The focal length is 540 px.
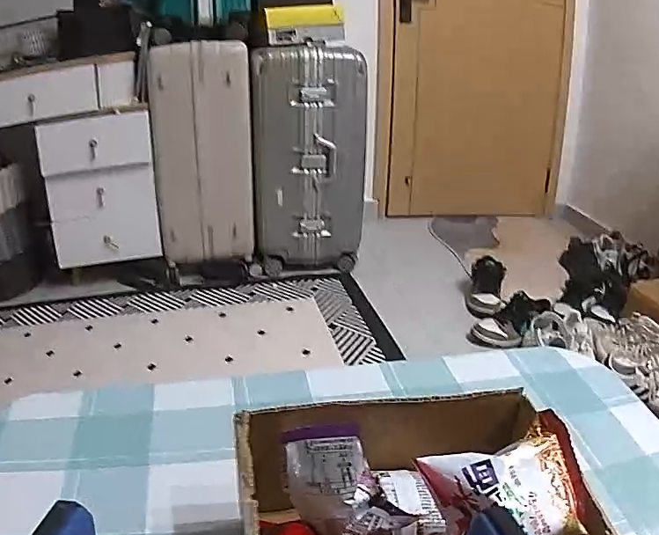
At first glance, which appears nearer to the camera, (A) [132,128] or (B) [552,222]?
(A) [132,128]

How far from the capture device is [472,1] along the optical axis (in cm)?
233.2

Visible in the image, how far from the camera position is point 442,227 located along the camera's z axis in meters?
2.68

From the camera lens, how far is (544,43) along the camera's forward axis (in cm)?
250.9

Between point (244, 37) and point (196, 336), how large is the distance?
1.03m

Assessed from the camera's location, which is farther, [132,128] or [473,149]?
[473,149]

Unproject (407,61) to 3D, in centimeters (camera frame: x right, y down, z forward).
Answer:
(37.4, -97.6, 240.3)

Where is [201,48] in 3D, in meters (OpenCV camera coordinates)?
(-0.397, -0.726, 1.636)

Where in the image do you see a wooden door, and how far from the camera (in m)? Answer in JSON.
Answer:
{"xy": [472, 13], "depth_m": 2.364}

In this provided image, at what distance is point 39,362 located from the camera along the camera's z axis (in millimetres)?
1474

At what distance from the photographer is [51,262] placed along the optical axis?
1972mm

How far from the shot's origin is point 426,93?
2.49m

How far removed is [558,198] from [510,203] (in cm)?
33.9

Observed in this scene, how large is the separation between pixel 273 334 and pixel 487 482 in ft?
4.77

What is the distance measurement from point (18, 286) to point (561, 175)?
9.143 feet

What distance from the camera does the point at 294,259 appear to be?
6.635 ft

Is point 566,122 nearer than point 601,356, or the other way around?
point 601,356

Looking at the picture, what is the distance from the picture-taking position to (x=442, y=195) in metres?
2.74

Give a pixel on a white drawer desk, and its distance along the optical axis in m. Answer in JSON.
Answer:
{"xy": [50, 136], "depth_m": 1.627}

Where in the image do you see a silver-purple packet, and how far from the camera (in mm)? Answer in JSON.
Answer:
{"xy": [327, 466], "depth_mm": 308}
